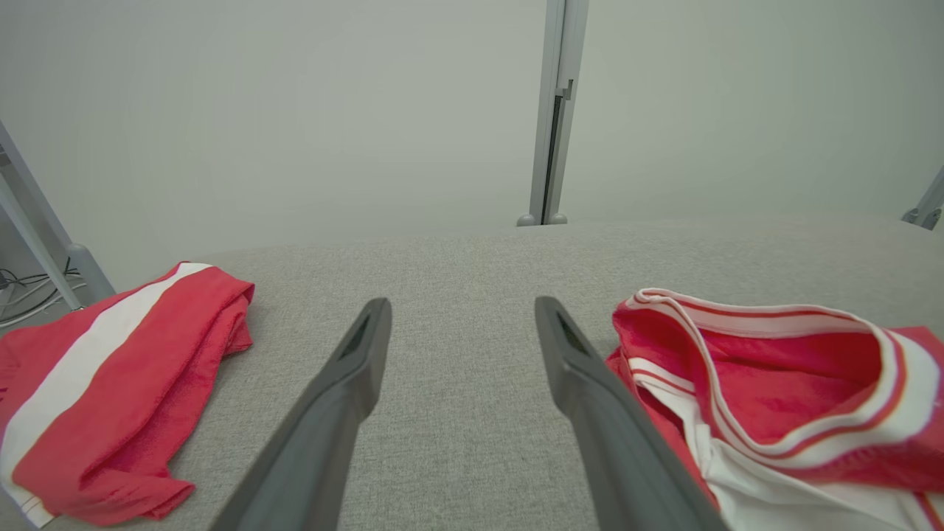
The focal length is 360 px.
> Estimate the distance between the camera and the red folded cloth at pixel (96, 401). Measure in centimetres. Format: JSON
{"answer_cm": 20.5}
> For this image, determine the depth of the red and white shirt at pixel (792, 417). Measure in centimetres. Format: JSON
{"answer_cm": 18.2}
